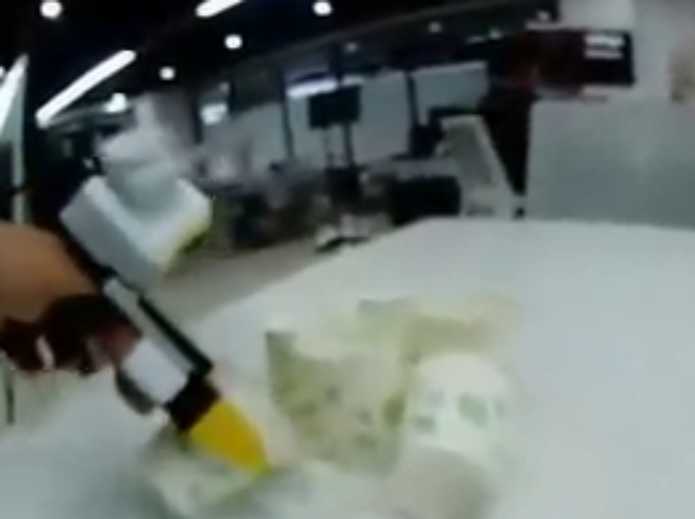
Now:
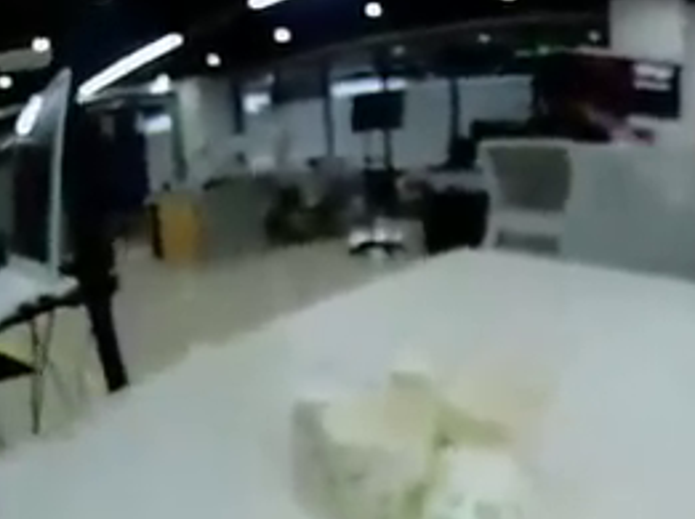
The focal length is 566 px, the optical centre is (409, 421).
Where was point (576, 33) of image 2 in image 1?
[525, 13]
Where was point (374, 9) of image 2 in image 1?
[323, 7]
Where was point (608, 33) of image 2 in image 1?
[557, 9]
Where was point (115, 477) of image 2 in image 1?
[91, 444]
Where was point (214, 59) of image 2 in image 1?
[168, 73]
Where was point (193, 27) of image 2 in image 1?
[144, 42]
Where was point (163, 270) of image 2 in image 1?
hidden
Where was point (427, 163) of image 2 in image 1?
[388, 154]
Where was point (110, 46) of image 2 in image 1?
[64, 66]
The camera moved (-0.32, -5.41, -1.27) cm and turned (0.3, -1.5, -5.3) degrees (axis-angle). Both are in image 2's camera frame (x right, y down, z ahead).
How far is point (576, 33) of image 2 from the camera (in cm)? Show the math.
Same point in image 1: (525, 13)
Lens distortion: too large to triangulate
Depth by eye ≈ 410.9 cm
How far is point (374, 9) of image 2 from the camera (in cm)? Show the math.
Same point in image 1: (323, 7)
Lens distortion: too large to triangulate
Depth by eye ≈ 445.3 cm
